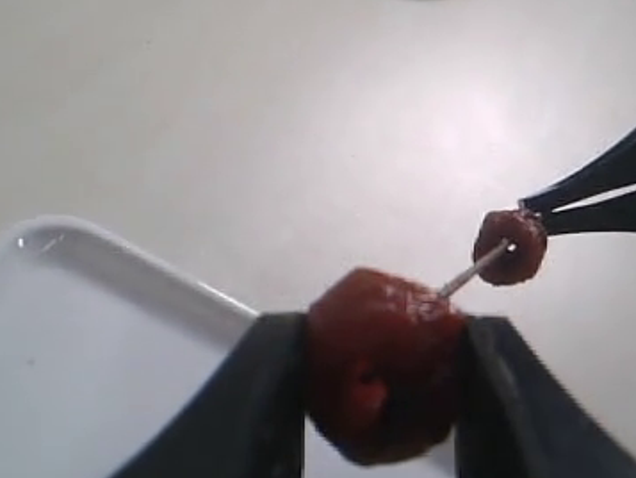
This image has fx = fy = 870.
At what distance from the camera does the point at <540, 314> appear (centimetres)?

About 47.4 centimetres.

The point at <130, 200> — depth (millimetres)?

About 414 millimetres.

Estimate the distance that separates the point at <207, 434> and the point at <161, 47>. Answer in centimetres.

About 42.5 centimetres.

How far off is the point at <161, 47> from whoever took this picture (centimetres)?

About 48.7 centimetres.

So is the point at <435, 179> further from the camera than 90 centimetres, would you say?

Nope.

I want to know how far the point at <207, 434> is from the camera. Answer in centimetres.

About 8.8 centimetres.

